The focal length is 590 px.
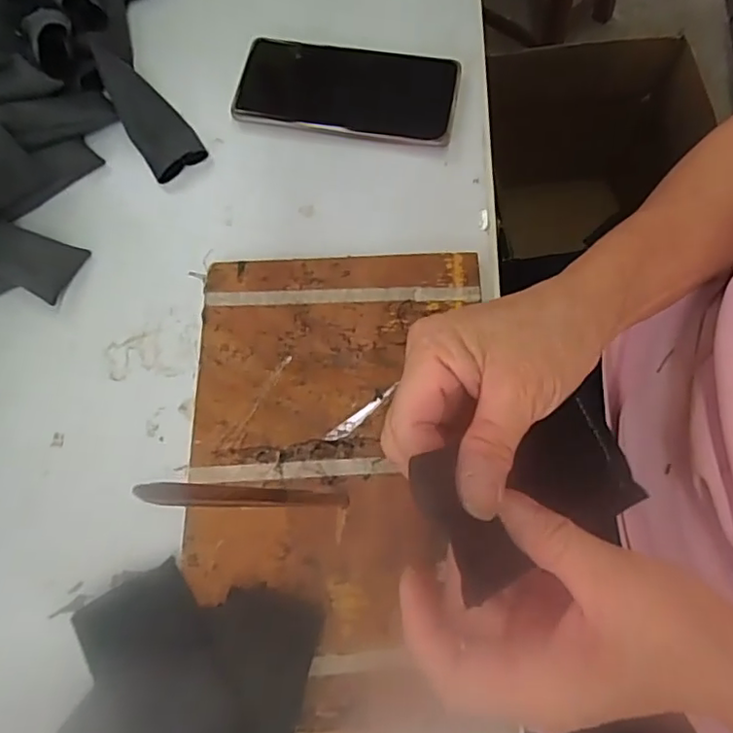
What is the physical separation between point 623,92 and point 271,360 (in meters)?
0.850

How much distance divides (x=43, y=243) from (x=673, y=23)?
150.7 cm

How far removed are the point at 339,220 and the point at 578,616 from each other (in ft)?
0.963

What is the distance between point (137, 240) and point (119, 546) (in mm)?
197

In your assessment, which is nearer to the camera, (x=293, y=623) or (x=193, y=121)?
(x=293, y=623)

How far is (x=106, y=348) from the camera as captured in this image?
410 mm

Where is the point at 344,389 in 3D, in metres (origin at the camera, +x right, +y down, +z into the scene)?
(-0.011, 0.011, 0.373)

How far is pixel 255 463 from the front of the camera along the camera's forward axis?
1.208 feet

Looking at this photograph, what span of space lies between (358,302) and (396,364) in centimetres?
4.8

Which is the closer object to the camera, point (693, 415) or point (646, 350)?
point (693, 415)

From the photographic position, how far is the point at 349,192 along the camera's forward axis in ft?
1.389

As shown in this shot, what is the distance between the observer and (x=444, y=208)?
0.410 meters

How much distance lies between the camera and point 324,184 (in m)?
0.428

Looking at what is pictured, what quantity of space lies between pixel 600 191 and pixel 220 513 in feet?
3.579

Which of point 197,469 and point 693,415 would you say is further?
point 197,469

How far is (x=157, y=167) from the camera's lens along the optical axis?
0.430 meters

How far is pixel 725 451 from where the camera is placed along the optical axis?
0.277 m

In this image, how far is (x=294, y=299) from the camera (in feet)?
1.282

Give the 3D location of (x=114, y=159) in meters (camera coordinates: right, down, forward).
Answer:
(-0.179, -0.153, 0.441)

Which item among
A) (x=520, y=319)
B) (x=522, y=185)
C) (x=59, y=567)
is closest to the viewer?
(x=520, y=319)

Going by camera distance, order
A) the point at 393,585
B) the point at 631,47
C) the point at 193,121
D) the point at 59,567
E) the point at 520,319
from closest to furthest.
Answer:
the point at 520,319, the point at 393,585, the point at 59,567, the point at 193,121, the point at 631,47

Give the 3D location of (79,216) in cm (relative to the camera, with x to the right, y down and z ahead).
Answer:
(-19.5, -10.8, 43.0)

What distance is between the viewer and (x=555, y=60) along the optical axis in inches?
32.13
